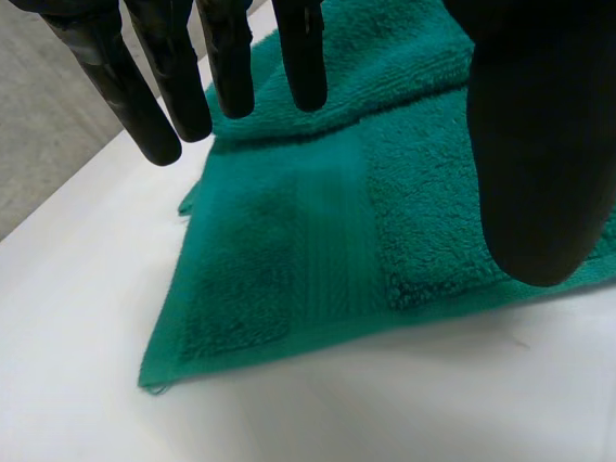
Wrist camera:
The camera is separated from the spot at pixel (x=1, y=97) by eighteen inches.
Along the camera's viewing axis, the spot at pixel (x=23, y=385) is nine inches out.
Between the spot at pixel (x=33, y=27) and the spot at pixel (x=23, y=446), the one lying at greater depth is the spot at pixel (x=33, y=27).
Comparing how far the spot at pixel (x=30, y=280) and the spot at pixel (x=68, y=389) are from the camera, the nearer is the spot at pixel (x=68, y=389).
